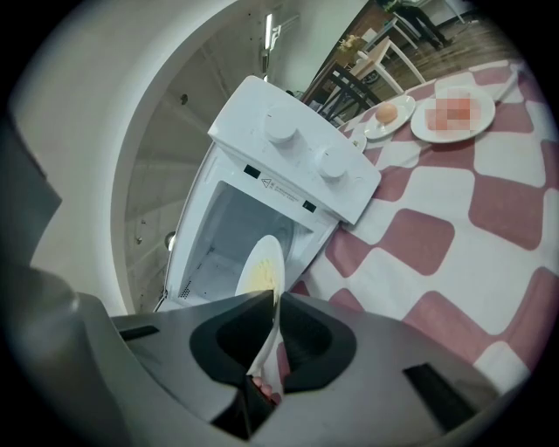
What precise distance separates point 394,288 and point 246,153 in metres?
0.226

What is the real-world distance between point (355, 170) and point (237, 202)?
37.3 centimetres

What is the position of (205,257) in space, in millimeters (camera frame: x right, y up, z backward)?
(-249, -122, -408)

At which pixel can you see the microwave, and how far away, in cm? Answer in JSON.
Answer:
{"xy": [297, 157], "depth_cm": 14.7}

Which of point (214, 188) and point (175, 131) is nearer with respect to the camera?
point (214, 188)

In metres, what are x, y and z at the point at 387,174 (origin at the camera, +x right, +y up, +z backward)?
(0.184, 0.081, -0.177)

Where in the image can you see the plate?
[258, 264]

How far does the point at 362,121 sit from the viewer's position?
31.2 centimetres

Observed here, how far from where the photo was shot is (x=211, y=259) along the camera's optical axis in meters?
0.425

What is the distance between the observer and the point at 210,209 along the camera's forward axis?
0.646 feet

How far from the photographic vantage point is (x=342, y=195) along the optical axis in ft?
0.557

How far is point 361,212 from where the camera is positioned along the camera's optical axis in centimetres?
18.1

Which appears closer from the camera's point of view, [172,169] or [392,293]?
[392,293]

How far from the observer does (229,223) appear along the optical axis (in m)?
0.456

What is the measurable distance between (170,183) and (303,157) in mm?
3919

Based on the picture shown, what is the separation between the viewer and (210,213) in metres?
0.204

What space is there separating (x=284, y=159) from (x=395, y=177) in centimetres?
17.7

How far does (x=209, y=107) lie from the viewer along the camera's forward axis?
235.1cm

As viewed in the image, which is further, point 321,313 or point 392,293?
point 392,293
